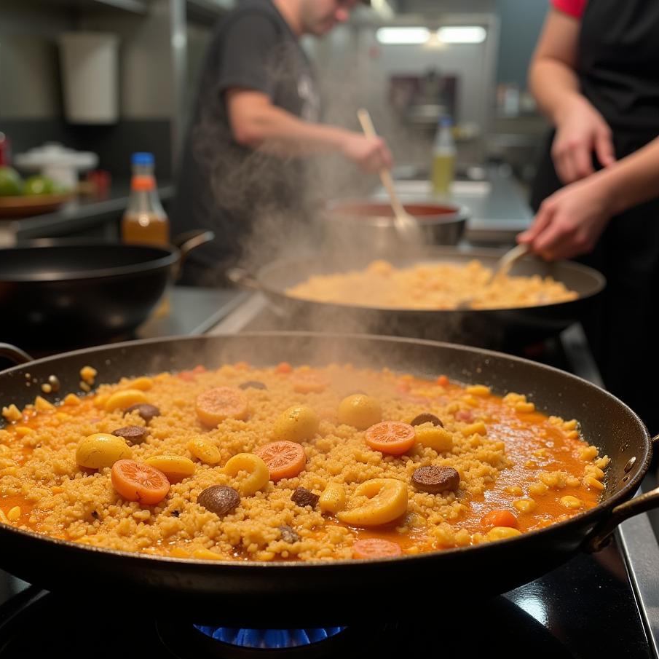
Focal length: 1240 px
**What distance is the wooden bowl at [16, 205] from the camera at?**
approximately 2.88 metres

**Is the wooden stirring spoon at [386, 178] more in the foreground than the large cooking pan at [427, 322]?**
nope

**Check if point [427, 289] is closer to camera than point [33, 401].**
nope

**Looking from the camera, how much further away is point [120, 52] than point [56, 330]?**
approximately 2.27 metres

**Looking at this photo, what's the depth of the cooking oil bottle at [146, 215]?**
approximately 2.15 metres

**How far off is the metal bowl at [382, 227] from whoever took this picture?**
approximately 2.05 metres

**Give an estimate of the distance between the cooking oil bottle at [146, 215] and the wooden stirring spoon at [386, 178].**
approximately 0.46 metres

